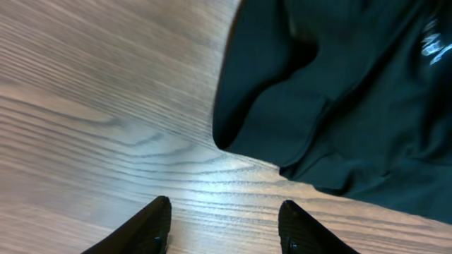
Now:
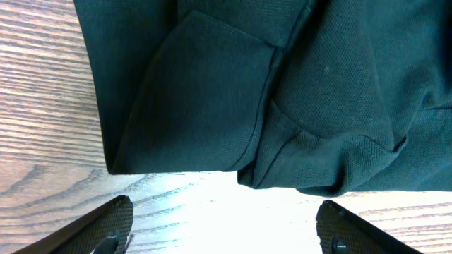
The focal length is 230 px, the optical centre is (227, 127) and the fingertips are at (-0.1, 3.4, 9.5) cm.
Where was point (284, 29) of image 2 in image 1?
[337, 92]
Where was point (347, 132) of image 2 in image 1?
[360, 159]
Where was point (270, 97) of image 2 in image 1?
[319, 128]
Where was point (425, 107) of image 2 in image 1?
[406, 156]
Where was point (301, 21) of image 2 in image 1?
[349, 90]
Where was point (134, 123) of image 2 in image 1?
[246, 125]
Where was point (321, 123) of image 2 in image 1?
[348, 150]
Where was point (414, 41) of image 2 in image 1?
[408, 116]
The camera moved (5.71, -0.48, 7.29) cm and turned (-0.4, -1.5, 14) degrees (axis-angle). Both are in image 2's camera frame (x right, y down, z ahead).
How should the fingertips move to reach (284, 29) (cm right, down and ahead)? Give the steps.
In image 1: (337, 92)
Lens distortion: small
Without the rotation = (337, 92) rotated by (0.4, 1.5, -14) degrees = (332, 63)
Disparity in x = 332 - 284 = 48 px
Pixels from centre = 332 - 227 = 105 px
Depth = (focal length × move right - pixels from centre × move ahead) / disparity = (230 × 5.71 - 105 × 7.29) / 48 = (1313.3 - 765.45) / 48 = 547.85 / 48 = 11.4 cm
Right of the camera = (x - centre x) × depth / focal length = (284 - 227) × 11.4 / 230 = 2.8 cm
Down from the camera = (y - centre y) × depth / focal length = (29 - 127) × 11.4 / 230 = -4.9 cm
From the fingertips = (right, down, depth) - fingertips = (2.8, -4.9, 11.4) - (-0.1, 3.4, 9.5) = (2.9, -8.3, 1.9) cm
Between the fingers? no
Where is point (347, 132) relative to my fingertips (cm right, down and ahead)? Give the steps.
In image 1: (360, 159)
Lens distortion: small
Without the rotation = (360, 159) rotated by (0.4, 1.5, -14) degrees = (372, 124)
Disparity in x = 372 - 347 = 25 px
Pixels from centre = 372 - 227 = 145 px
Depth = (focal length × move right - pixels from centre × move ahead) / disparity = (230 × 5.71 - 145 × 7.29) / 25 = (1313.3 - 1057.05) / 25 = 256.25 / 25 = 10.2 cm
Right of the camera = (x - centre x) × depth / focal length = (347 - 227) × 10.2 / 230 = 5.3 cm
Down from the camera = (y - centre y) × depth / focal length = (132 - 127) × 10.2 / 230 = 0.2 cm
From the fingertips = (right, down, depth) - fingertips = (5.3, 0.2, 10.2) - (-0.1, 3.4, 9.5) = (5.4, -3.2, 0.7) cm
Between the fingers? no
